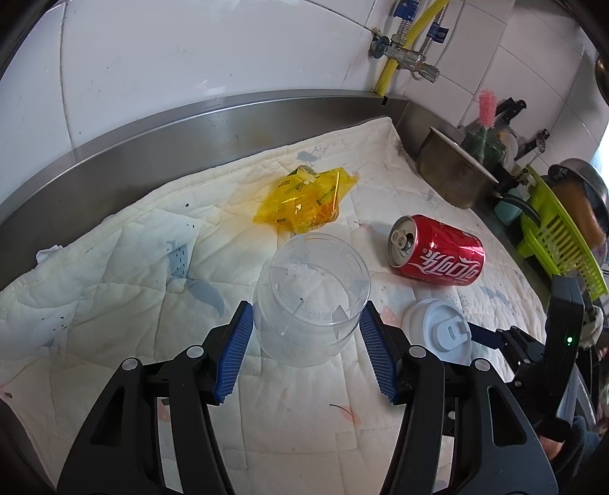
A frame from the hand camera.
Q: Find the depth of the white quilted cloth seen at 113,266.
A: The camera is 12.1 centimeters from the white quilted cloth seen at 113,266.
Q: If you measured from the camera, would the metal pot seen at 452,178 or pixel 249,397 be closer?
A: That would be pixel 249,397.
